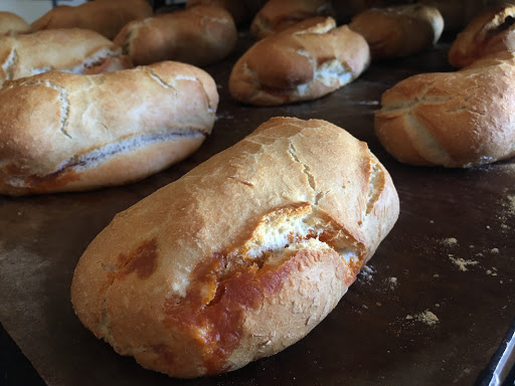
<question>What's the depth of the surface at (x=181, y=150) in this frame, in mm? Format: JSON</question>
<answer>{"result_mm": 392}</answer>
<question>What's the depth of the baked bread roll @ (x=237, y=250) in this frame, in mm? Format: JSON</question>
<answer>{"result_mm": 263}</answer>
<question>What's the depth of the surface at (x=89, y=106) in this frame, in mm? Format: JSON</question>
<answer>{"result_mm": 363}</answer>
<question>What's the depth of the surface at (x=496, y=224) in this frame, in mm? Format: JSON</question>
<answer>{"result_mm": 334}</answer>
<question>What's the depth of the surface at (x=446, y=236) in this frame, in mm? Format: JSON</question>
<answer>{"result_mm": 329}</answer>
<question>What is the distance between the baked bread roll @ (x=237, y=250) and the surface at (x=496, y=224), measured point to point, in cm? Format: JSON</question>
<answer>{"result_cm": 13.5}</answer>
